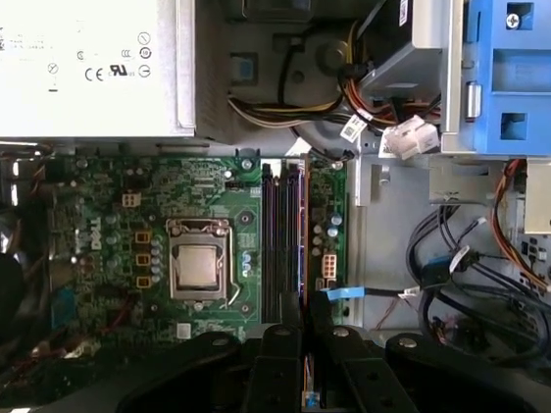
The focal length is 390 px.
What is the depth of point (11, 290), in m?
0.229
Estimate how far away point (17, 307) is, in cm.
23.5
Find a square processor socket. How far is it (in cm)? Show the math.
Location: (199, 241)
Endpoints: (198, 219), (201, 300)
Apparent size = sqrt((201 - 198)^2 + (300 - 219)^2) = 81 px
Real size ≈ 6.7 cm
Distance from the camera = focal length * real size / apparent size = 390 * 6.7 / 81 = 32.3 cm
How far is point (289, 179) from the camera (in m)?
0.300
